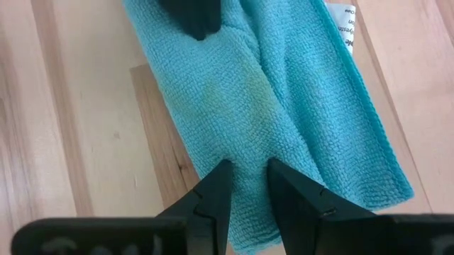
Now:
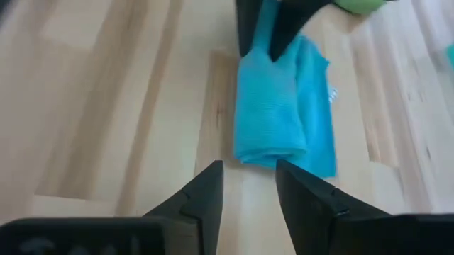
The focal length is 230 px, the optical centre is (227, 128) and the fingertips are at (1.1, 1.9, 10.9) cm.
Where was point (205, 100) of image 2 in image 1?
[151, 152]
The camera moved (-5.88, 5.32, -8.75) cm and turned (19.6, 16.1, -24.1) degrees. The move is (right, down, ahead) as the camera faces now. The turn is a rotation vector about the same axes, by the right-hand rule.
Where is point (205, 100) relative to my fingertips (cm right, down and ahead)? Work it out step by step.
Same point in image 1: (151, 152)
Lens distortion: small
Corrected for the turn = (151, 152) rotated by (-19.6, -16.1, 24.1) degrees = (38, 188)
Disparity in x = 38 − 205 = -167 px
Pixels from centre = 38 − 227 = -189 px
Depth = (focal length × move right − pixels from centre × move ahead) ÷ disparity = (230 × (-5.88) − (-189) × (-8.75)) ÷ (-167) = (-1352.4 − 1653.75) ÷ (-167) = -3006.15 ÷ (-167) = 18.0 cm
Right of the camera = (x − centre x) × depth ÷ focal length = (205 − 227) × 18.0 ÷ 230 = -1.7 cm
Down from the camera = (y − centre y) × depth ÷ focal length = (100 − 128) × 18.0 ÷ 230 = -2.2 cm
From the fingertips = (right, down, depth) − fingertips = (-1.7, -2.2, 18.0) − (1.1, 1.9, 10.9) = (-2.8, -4.1, 7.1) cm
Would the fingertips close on that exact spot? no
